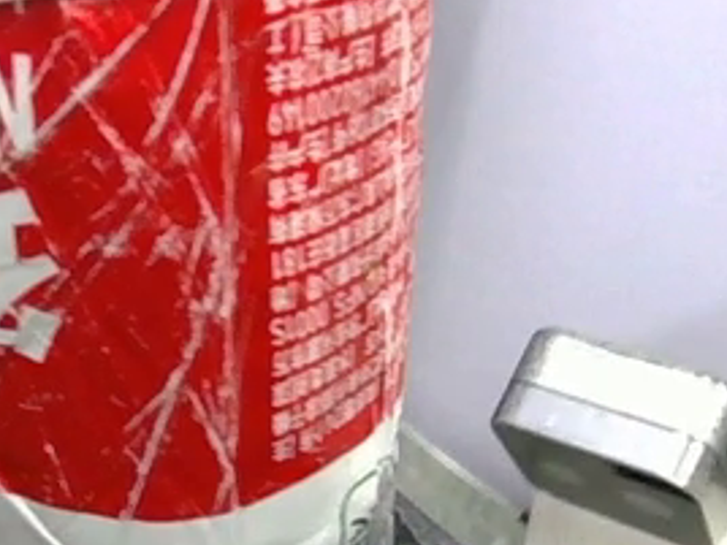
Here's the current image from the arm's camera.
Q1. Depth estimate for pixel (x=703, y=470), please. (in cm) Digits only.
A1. 22.3

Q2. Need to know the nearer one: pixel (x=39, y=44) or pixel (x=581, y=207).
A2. pixel (x=39, y=44)

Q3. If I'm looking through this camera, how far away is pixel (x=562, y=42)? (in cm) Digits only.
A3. 77.9

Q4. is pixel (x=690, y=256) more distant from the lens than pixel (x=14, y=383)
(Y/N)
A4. Y

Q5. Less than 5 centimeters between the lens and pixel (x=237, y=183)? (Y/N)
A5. N

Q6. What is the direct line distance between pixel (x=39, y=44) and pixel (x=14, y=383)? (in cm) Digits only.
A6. 2.4

